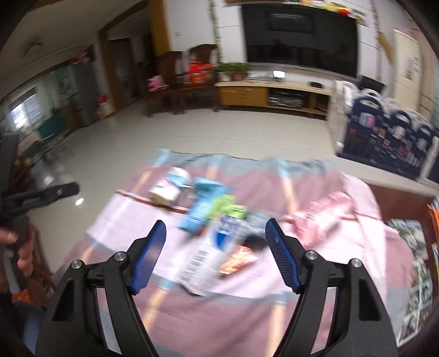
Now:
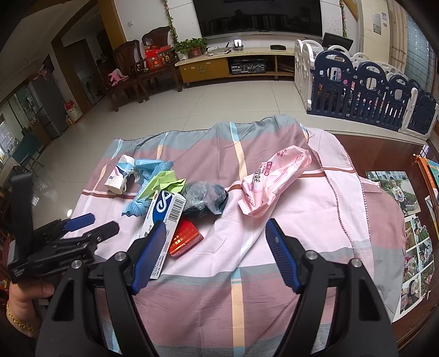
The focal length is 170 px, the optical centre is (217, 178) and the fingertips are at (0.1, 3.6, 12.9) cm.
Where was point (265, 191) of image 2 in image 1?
[317, 229]
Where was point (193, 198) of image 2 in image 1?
[252, 225]
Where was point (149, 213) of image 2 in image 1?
[207, 232]
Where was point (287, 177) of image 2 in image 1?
[333, 218]
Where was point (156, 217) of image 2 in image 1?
[214, 237]
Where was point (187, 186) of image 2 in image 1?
[247, 213]
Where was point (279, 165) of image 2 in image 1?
[328, 207]
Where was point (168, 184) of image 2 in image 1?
[229, 208]
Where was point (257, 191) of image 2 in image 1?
[309, 228]
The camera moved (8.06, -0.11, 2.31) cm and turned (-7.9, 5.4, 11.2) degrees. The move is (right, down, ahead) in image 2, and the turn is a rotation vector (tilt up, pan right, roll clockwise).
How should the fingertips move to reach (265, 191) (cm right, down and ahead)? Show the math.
Match in image 1: (317, 229)
Lens distortion: too large to triangulate
Depth ~ 22.8 cm
Right of the camera ~ 6.7 cm
Down from the camera ~ 1.8 cm
Offset = (right, down, depth) - fingertips = (6.7, 1.8, 22.8) - (0.1, 3.6, 12.9) = (6.6, -1.8, 9.9) cm
Between the fingers? no
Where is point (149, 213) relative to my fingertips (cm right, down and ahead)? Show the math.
Match in image 1: (207, 232)
Lens distortion: too large to triangulate
Depth ~ 24.3 cm
Right of the camera ~ -10.6 cm
Down from the camera ~ 5.5 cm
Offset = (right, down, depth) - fingertips = (-10.6, 5.5, 24.3) - (0.1, 3.6, 12.9) = (-10.7, 1.9, 11.4) cm
Between the fingers? no
